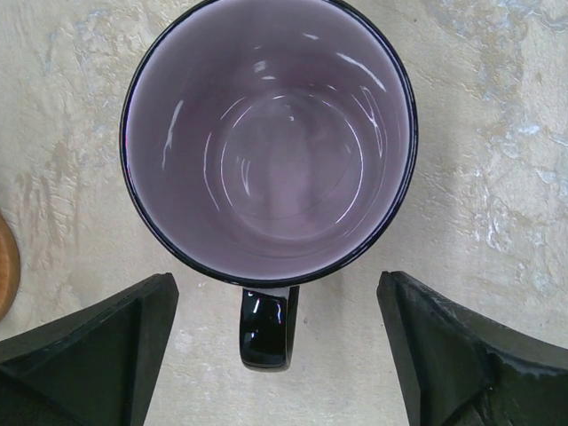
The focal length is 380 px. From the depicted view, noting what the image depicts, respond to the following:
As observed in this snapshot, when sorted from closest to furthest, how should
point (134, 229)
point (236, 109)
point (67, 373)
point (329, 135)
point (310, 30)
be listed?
1. point (67, 373)
2. point (310, 30)
3. point (236, 109)
4. point (329, 135)
5. point (134, 229)

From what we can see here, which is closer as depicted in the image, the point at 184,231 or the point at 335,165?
the point at 184,231

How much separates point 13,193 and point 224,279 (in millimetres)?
180

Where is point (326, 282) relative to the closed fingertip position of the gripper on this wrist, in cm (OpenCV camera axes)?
(2.4, 1.1, 5.4)

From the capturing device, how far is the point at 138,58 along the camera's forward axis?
0.214 meters

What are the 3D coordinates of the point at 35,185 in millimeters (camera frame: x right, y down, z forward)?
(-142, -16, 222)

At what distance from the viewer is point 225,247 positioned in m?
0.132

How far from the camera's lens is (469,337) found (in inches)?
3.12

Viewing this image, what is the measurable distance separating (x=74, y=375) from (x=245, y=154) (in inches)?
5.06

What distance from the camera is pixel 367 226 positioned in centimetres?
11.1

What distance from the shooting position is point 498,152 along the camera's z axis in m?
0.191

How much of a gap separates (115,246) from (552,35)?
256mm

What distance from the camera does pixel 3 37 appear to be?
0.225m

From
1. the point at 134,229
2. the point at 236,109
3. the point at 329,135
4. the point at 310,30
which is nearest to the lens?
the point at 310,30

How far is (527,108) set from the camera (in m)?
0.189

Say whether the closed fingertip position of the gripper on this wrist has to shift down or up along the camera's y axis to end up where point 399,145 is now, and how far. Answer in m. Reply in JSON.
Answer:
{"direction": "up", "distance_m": 0.046}

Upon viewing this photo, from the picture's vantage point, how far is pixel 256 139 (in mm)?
193

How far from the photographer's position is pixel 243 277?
11.3 centimetres

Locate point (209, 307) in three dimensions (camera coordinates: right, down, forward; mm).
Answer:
(-41, 52, 210)

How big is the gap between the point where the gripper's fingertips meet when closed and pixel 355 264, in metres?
0.065

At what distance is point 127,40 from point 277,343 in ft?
0.612

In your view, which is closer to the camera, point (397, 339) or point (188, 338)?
point (397, 339)

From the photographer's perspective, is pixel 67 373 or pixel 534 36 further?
pixel 534 36

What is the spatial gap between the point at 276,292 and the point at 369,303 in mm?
94

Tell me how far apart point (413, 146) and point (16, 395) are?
0.104 m

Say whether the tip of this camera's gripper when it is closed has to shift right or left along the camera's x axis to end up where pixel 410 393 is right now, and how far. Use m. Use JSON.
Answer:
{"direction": "right", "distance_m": 0.041}

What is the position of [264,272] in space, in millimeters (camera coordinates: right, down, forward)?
(-6, 18, 116)
